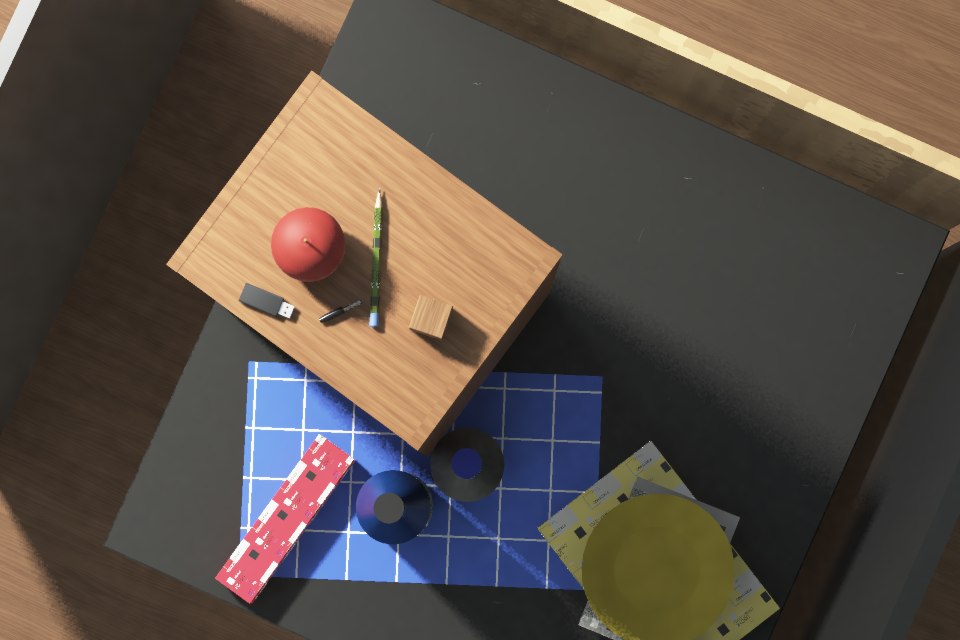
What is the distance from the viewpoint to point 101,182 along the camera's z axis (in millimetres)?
3415

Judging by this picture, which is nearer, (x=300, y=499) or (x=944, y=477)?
(x=944, y=477)

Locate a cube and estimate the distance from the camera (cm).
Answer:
[431, 317], 229.4 cm

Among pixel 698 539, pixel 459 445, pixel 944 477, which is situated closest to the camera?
pixel 944 477

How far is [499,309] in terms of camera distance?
91.58 inches

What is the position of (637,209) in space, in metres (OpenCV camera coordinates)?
(0.174, -0.122, 2.793)

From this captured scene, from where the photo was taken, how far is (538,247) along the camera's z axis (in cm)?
233.0

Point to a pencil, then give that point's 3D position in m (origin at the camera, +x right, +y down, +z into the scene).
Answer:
[376,262], at (-0.095, -0.053, 2.321)

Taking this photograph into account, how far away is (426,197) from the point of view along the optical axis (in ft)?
7.655

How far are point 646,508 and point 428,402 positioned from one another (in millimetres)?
466

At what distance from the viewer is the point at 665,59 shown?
2647 mm

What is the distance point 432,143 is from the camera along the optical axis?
2.798m

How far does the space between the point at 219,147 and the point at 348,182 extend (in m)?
1.226

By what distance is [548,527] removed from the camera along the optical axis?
2744 mm

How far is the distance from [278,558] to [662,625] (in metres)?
0.419

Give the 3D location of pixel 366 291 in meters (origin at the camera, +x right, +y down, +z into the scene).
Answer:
(-0.105, -0.026, 2.327)

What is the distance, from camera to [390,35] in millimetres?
2806

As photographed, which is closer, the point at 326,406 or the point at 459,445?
the point at 459,445

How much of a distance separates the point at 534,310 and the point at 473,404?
0.459ft
